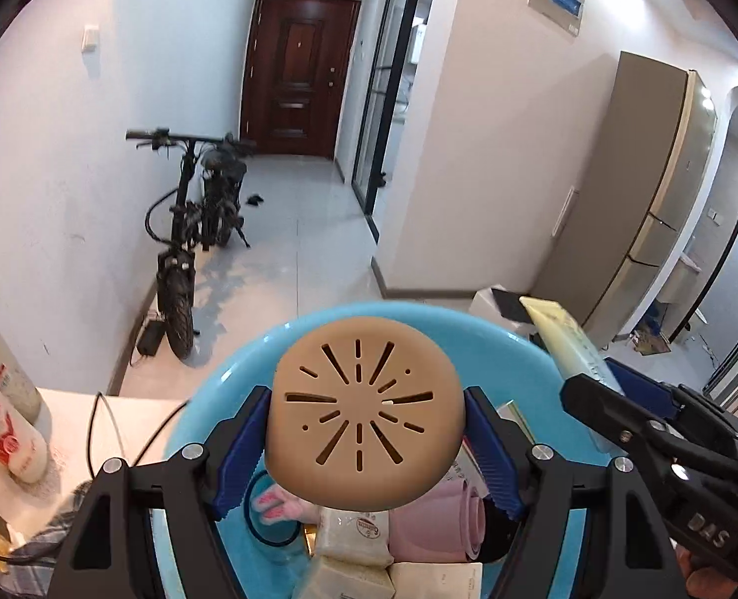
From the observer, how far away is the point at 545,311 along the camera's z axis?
131 millimetres

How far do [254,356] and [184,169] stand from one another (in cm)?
98.9

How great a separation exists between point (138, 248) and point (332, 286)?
1036mm

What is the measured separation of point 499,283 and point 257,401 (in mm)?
1796

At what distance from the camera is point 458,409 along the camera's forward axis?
4.00 inches

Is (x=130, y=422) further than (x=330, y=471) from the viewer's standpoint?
Yes

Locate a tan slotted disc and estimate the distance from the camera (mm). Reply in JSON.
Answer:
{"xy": [362, 415], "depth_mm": 102}

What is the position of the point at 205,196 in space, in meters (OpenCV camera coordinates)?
(-0.779, -0.501, 1.256)

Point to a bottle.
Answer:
[0, 420]

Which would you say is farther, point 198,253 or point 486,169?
point 198,253

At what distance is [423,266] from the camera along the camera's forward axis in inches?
60.22

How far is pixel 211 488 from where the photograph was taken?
0.061 meters

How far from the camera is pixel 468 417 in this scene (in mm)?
103

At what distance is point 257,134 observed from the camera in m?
3.116

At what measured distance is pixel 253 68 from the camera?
2555 millimetres

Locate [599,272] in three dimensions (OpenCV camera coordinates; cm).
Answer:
(117.7, -14.7, 123.1)

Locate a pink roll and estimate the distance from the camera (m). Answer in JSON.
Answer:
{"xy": [437, 525], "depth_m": 0.153}

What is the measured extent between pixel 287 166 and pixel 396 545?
11.771 ft

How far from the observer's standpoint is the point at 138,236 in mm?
1109
